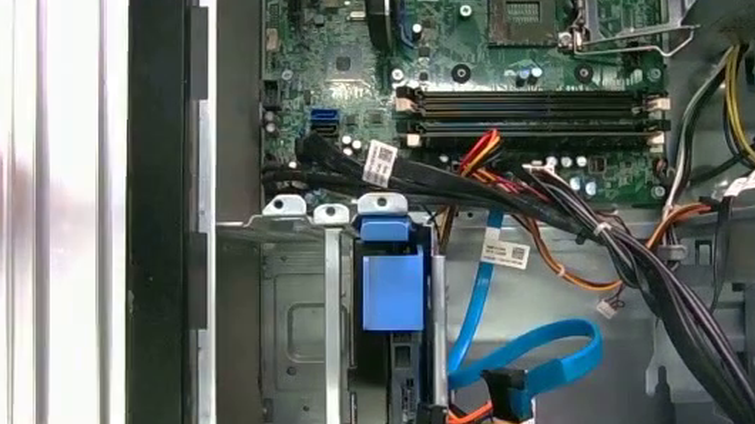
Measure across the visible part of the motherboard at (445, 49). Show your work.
Physical size: about 23.4 cm
Edges: (264, 49), (655, 49)
Apparent size = 655 - 264 = 391 px
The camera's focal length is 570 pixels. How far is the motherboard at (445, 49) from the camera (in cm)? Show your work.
Distance = focal length * physical size / apparent size = 570 * 23.4 / 391 = 34.1 cm
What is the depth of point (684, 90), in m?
0.36
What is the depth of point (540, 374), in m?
0.18
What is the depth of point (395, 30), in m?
0.32
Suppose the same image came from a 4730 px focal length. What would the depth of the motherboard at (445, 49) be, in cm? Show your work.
Distance = focal length * physical size / apparent size = 4730 * 23.4 / 391 = 283.1 cm
